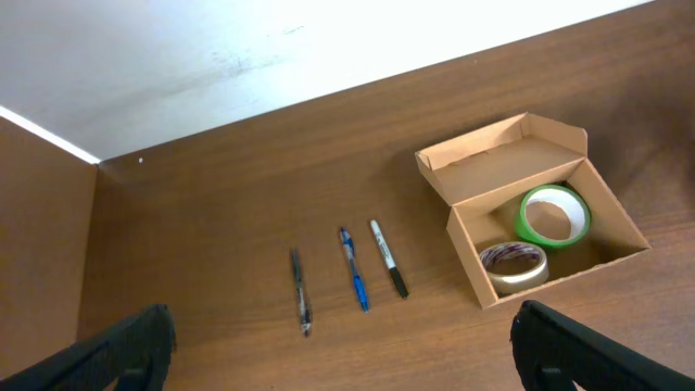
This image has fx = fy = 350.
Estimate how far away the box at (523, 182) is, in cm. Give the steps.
True size ≈ 26.3 cm
Edge pixels: (496, 122), (566, 279)
Size in pixels = sqrt((566 - 496)^2 + (279 - 122)^2) = 172 px
Distance = focal length * true size / size in pixels = 350 * 26.3 / 172 = 53.5 cm
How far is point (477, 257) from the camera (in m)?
0.46
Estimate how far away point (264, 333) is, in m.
0.56
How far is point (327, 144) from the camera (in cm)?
67.8
